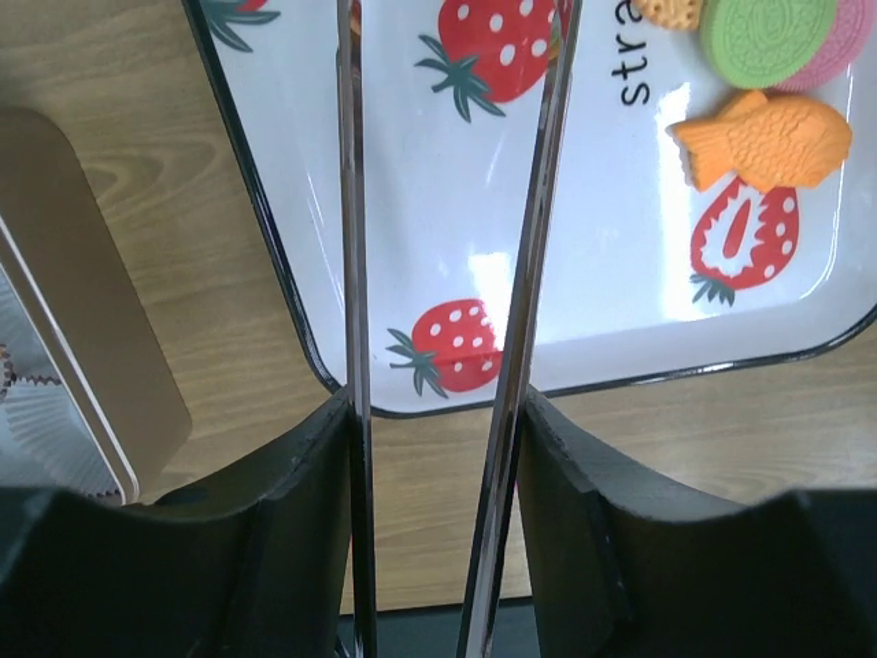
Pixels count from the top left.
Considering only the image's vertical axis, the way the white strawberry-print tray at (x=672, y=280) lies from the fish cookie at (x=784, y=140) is down.
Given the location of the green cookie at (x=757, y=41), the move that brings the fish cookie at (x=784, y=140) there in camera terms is 2 centimetres to the left, 3 centimetres up and 1 centimetre back.
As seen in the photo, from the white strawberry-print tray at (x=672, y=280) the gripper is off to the left.
